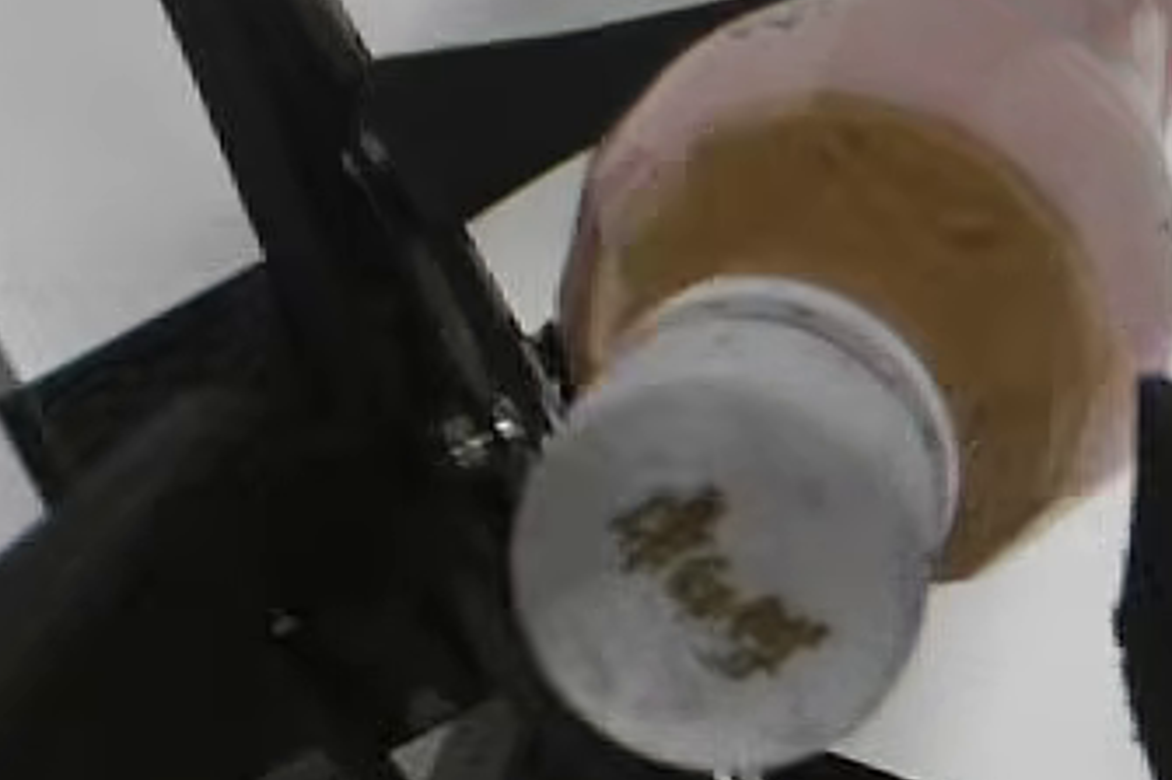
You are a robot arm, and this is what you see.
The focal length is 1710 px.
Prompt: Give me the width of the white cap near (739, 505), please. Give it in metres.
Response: ~0.028 metres.

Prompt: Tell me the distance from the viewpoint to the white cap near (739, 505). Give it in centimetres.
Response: ~11.9 centimetres.

